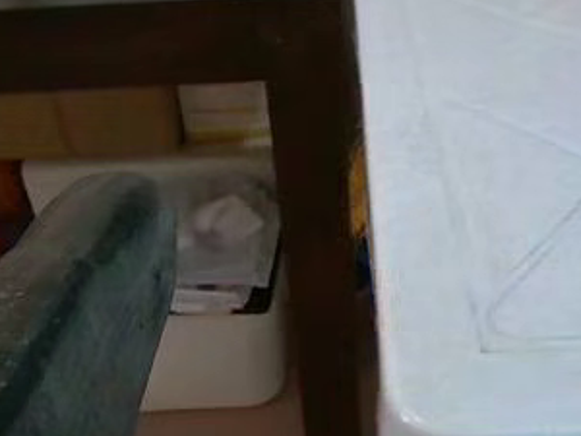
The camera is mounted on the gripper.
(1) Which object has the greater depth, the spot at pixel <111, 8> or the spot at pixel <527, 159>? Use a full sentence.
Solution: Between the spot at pixel <111, 8> and the spot at pixel <527, 159>, the more distant from the lens is the spot at pixel <111, 8>.
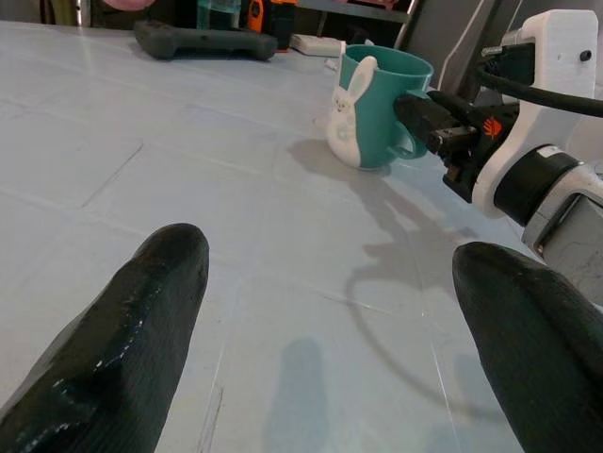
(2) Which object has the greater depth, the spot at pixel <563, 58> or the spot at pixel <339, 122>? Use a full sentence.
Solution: Between the spot at pixel <563, 58> and the spot at pixel <339, 122>, the more distant from the lens is the spot at pixel <339, 122>.
